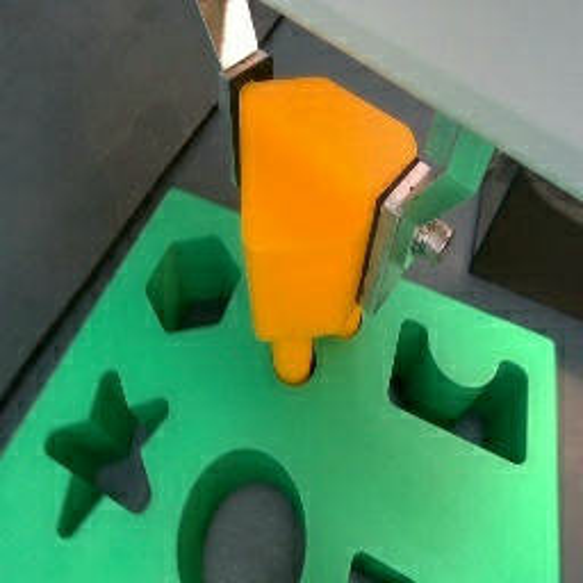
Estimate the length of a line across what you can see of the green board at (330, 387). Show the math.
Physical size: about 24.5 cm
Opposite edges: (46, 387), (554, 387)
Apparent size = 554 - 46 = 508 px
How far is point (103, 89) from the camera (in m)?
0.27
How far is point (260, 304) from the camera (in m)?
0.12
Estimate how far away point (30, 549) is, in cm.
14.3
